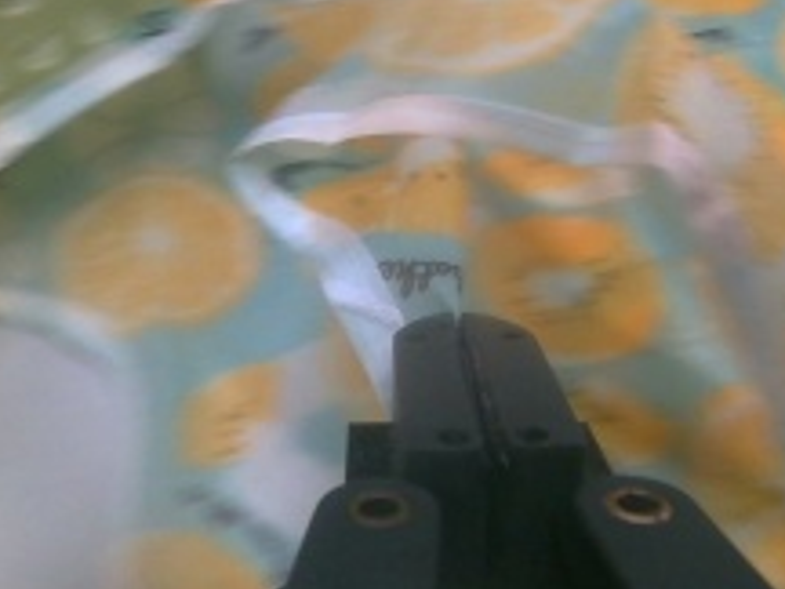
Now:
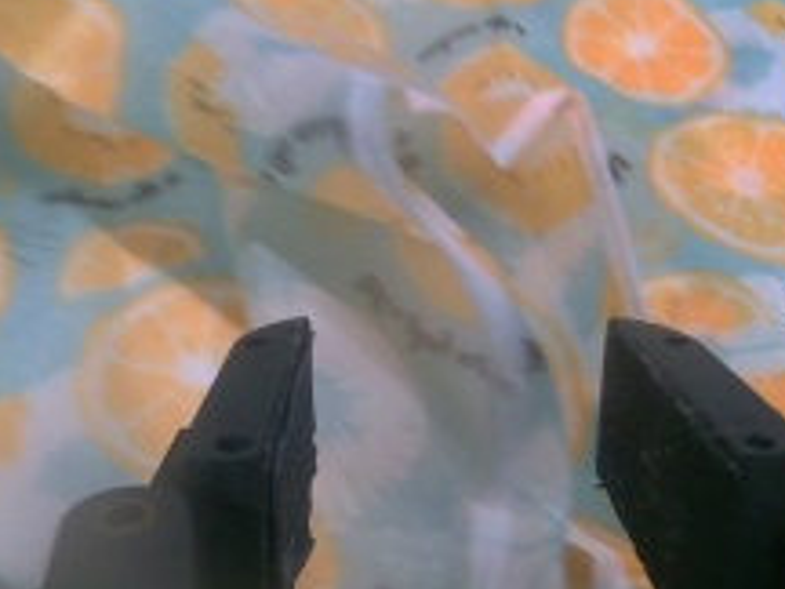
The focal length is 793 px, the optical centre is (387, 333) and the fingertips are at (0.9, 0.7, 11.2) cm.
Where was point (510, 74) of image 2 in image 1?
[723, 86]
